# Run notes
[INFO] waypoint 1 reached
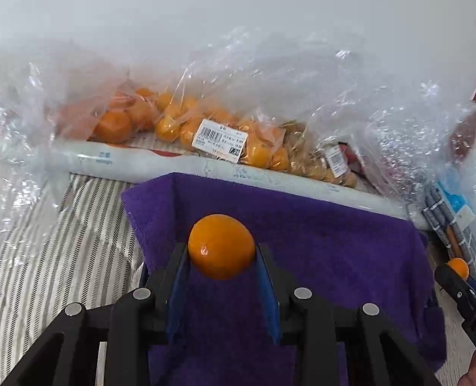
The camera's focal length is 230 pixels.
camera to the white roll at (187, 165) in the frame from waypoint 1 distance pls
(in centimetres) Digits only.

21

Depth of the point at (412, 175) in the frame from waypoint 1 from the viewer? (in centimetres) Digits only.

27

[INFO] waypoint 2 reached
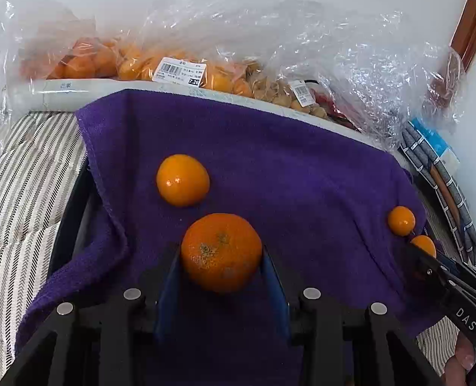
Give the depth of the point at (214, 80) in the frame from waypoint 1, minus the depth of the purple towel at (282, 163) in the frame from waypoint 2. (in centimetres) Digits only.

5

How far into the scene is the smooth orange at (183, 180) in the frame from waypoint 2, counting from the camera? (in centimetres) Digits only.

14

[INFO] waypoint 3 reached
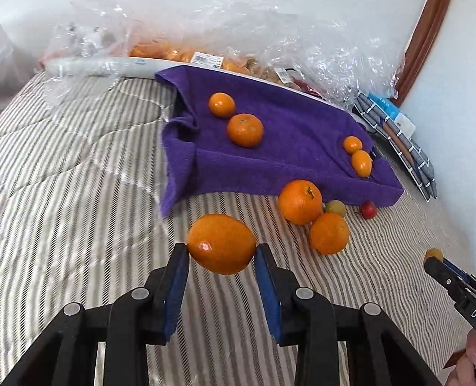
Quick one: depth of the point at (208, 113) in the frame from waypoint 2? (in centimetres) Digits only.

19

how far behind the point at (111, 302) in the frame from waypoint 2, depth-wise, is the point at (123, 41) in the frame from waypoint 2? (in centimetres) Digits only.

16

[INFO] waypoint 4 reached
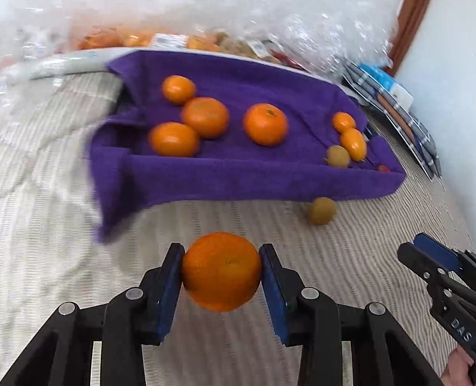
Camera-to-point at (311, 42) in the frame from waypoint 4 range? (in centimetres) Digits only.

35

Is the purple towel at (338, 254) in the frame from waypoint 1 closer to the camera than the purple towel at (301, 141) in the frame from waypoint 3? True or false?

True

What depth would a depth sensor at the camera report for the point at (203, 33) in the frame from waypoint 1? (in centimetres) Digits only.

24

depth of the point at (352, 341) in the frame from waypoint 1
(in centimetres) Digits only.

6

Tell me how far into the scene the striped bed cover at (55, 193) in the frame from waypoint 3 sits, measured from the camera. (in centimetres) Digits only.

15

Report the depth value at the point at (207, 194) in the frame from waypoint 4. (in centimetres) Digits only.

17

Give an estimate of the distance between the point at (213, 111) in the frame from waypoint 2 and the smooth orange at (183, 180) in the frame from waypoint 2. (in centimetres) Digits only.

8

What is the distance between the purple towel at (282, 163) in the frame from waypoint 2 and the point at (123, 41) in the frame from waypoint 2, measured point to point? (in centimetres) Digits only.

26

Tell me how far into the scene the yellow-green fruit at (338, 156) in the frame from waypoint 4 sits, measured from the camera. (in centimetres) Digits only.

23

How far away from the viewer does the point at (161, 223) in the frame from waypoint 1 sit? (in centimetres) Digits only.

16

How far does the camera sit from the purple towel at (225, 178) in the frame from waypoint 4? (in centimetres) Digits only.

16

